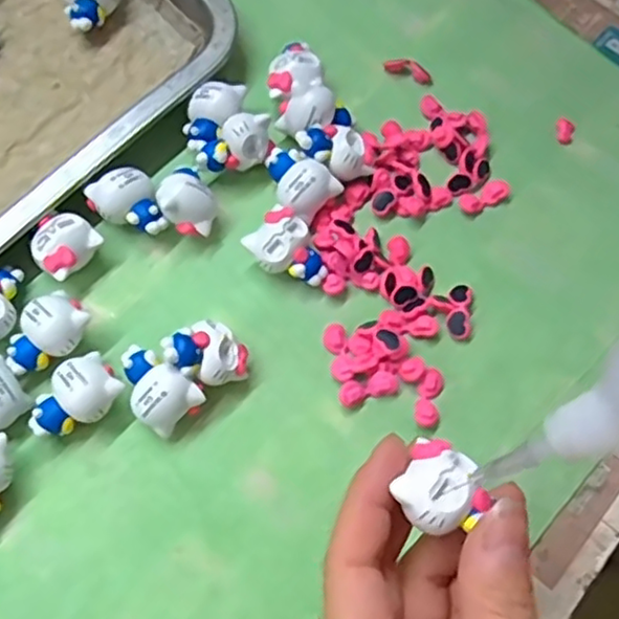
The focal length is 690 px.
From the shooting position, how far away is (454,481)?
0.617ft

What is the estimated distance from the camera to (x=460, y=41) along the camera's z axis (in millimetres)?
339

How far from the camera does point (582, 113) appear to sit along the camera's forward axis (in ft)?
1.075

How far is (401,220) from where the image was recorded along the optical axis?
0.990 ft

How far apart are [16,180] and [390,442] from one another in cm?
20.2

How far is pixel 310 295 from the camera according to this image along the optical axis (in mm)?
288

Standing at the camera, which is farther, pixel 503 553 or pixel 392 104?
pixel 392 104

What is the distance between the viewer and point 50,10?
33.1 cm

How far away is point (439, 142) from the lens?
1.013 ft

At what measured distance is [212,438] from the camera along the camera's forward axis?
0.266 meters

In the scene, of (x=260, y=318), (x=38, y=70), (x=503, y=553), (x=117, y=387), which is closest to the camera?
(x=503, y=553)

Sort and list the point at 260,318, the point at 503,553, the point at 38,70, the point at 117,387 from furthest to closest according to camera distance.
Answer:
the point at 38,70 → the point at 260,318 → the point at 117,387 → the point at 503,553

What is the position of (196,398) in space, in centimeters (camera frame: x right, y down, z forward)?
(-4.2, 3.3, 25.6)

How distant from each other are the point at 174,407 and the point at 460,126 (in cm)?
18.1

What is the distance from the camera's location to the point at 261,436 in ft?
0.874

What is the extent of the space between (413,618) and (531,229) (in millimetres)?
178

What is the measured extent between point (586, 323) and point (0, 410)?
234mm

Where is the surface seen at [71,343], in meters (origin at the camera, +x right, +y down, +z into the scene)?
(-0.091, 0.013, 0.262)

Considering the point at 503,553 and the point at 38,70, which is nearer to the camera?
the point at 503,553

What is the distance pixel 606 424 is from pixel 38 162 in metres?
0.254

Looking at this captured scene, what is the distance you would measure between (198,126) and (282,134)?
0.038m

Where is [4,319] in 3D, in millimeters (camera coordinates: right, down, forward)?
(-117, 4, 264)

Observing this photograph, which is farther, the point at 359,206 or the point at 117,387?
the point at 359,206
